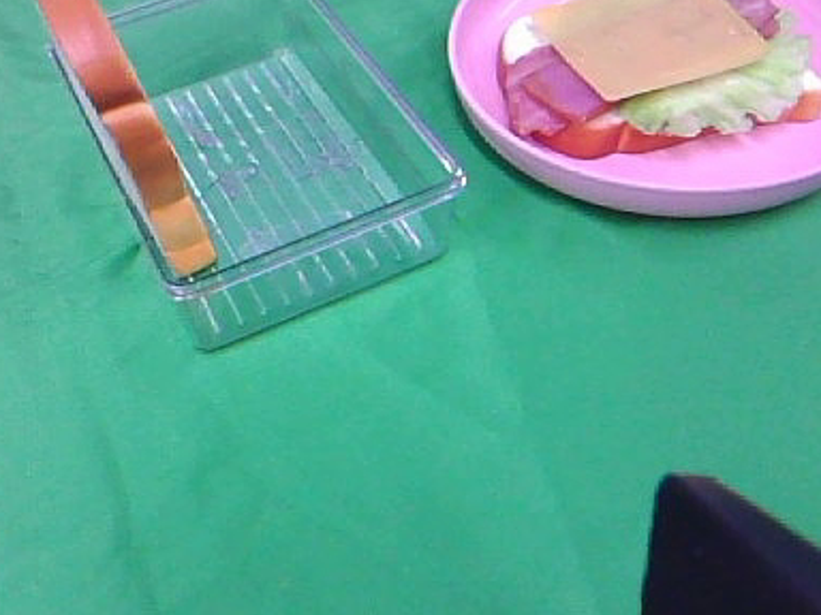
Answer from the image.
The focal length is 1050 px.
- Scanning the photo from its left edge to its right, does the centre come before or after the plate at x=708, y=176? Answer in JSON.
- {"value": "before"}
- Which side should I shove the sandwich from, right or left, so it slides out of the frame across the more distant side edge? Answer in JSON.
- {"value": "right"}
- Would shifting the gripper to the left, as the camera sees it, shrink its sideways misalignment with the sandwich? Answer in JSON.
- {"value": "no"}
